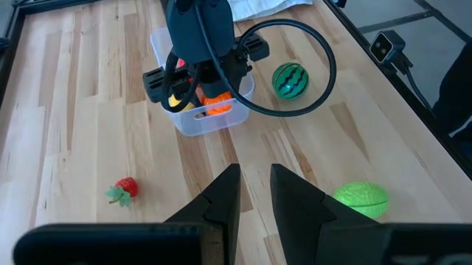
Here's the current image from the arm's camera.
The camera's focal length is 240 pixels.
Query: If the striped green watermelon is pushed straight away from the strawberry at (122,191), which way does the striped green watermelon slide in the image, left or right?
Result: right
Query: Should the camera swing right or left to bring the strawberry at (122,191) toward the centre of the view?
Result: left
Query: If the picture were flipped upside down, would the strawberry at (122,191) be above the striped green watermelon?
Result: yes
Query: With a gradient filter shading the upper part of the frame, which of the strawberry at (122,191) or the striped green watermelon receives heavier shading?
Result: the striped green watermelon
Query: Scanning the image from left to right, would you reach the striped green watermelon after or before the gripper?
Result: after
